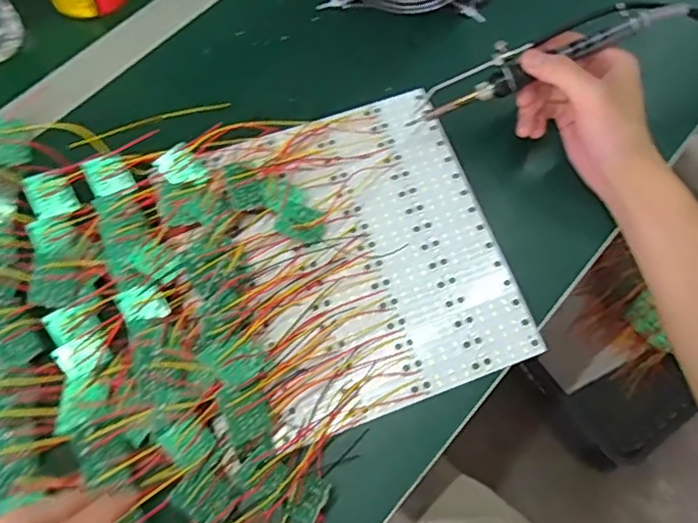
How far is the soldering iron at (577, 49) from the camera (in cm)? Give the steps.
Opposite edges: (416, 120), (678, 3)
Real size across the line of sight ≈ 21.6 cm
Size in the image = √((678 − 416)² + (120 − 3)²) = 287 px
Focal length ≈ 610 px
Depth = focal length × real size / size in the image = 610 × 21.6 / 287 = 45.9 cm
